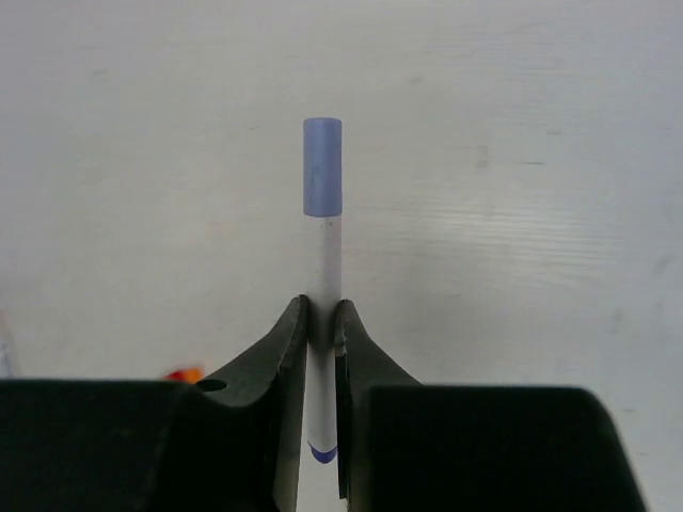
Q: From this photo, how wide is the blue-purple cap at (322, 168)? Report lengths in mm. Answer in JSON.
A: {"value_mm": 12}
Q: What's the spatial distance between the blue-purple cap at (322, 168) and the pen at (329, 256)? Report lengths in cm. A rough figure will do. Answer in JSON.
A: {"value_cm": 3}
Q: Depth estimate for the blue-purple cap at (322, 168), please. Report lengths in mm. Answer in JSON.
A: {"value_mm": 129}
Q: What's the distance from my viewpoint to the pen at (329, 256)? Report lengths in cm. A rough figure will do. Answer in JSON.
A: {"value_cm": 14}
